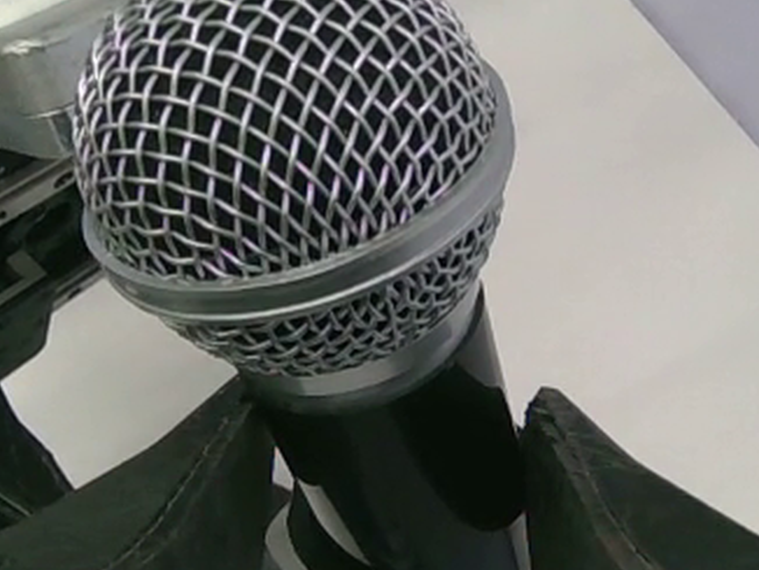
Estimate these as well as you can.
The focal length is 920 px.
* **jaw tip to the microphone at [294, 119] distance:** 6 cm
